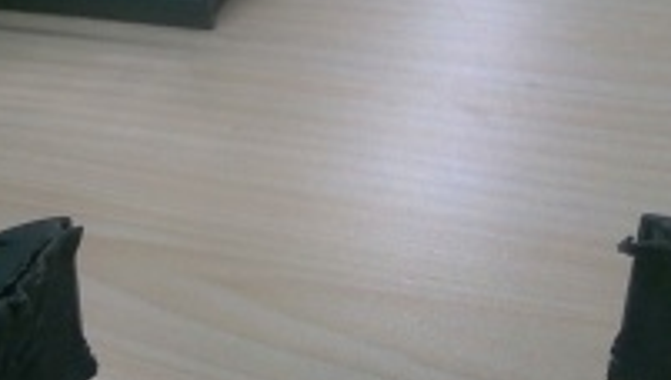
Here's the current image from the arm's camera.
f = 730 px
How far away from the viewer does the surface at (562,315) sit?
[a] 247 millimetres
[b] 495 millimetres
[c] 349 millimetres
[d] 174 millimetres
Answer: d
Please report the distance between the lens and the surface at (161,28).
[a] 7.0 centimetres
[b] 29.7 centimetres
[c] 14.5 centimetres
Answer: b
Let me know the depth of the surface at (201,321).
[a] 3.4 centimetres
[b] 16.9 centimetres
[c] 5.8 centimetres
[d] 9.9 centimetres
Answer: b
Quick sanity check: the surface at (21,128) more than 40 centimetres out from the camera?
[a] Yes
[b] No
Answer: b
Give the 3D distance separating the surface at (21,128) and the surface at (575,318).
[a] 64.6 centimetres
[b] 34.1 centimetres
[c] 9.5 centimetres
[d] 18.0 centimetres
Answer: d
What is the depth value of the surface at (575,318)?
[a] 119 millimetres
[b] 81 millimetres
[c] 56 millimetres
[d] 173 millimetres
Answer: d
